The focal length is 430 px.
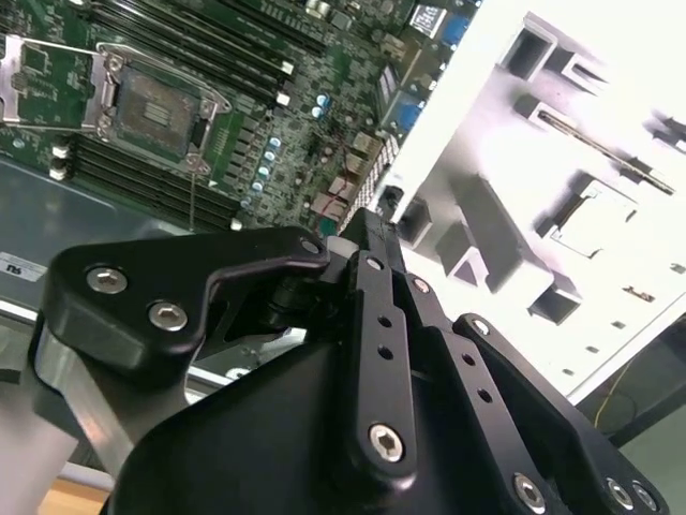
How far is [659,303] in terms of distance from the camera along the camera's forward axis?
1.413 feet

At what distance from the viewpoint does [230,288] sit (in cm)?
9.1

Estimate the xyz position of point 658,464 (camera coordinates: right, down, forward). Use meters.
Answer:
(1.257, 0.826, 1.663)

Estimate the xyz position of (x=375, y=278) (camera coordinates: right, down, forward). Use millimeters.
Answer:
(9, 6, 111)

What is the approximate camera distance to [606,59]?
1.003 feet

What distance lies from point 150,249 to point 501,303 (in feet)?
1.348

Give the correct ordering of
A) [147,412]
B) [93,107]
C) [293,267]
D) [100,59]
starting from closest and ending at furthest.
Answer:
[147,412] → [293,267] → [100,59] → [93,107]

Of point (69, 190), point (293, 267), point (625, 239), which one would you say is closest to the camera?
point (293, 267)

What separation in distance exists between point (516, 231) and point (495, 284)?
0.048 m

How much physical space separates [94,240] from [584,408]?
1.894 m

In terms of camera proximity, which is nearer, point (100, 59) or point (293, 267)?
point (293, 267)

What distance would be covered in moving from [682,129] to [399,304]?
331mm

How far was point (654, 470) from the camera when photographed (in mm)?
1668

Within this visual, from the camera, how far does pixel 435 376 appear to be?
92 mm

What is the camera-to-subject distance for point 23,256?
11.10 inches

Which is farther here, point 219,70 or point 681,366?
point 681,366

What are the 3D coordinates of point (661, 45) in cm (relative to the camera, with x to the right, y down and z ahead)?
(23.2, -15.2, 30.4)

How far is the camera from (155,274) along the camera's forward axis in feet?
0.256

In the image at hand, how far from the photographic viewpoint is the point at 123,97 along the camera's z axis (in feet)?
1.050

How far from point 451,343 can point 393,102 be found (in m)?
0.154

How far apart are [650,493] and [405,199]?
0.464 feet

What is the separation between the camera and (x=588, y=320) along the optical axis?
44.6 cm

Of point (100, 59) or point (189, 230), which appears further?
point (189, 230)
